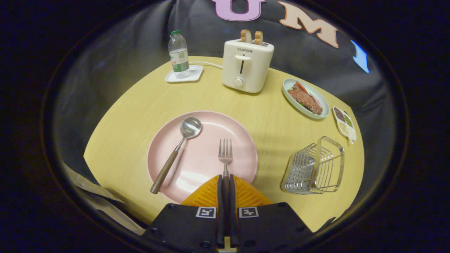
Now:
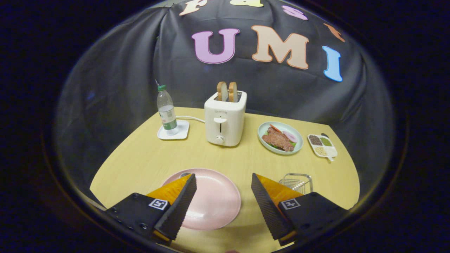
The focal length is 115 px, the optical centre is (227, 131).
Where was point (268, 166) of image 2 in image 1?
[291, 125]
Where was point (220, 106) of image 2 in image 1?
[244, 44]
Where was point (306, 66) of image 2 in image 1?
[336, 45]
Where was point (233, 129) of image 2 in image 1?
[257, 71]
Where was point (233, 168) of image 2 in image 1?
[250, 118]
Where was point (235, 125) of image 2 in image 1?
[260, 67]
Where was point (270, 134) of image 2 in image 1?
[296, 90]
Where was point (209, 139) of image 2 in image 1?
[225, 81]
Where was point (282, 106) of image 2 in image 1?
[309, 71]
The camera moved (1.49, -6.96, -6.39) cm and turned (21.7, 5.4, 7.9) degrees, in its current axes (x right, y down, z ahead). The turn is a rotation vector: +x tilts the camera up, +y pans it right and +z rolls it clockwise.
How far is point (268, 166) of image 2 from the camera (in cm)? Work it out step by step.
In image 1: (291, 125)
Lens distortion: too large to triangulate
Depth by eye ≈ 35.2 cm
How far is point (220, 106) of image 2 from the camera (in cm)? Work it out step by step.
In image 1: (244, 44)
Lens distortion: too large to triangulate
Depth by eye ≈ 34.5 cm
